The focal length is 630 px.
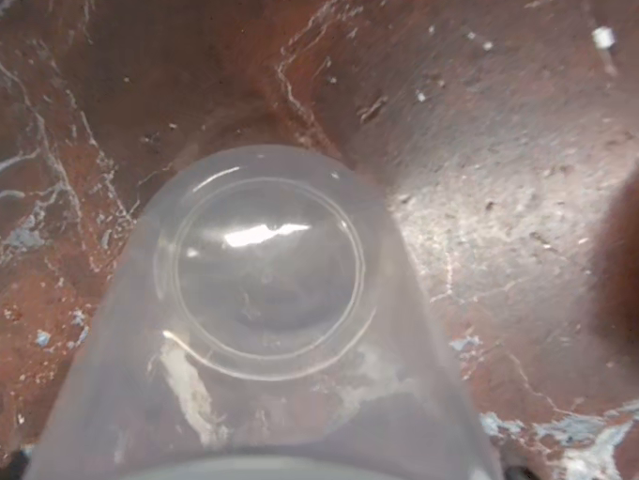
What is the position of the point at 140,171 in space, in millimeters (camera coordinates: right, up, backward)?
(-48, 17, -163)

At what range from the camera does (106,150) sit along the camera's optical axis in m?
0.161

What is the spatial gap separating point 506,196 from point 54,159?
0.389ft

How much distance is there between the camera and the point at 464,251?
173 mm

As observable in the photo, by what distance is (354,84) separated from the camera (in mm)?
156

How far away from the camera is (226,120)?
6.24 inches

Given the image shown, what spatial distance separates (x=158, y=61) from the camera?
15.2 centimetres

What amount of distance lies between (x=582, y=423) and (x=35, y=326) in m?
0.157

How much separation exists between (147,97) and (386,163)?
6.3 centimetres

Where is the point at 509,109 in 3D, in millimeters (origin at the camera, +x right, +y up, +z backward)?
(46, 31, -159)

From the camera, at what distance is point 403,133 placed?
16.1 centimetres

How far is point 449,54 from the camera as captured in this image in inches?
6.04

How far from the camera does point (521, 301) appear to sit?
179 millimetres

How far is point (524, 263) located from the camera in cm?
17.5

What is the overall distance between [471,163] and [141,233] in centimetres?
8.8

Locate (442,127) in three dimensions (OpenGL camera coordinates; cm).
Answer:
(3.0, 2.7, -16.0)
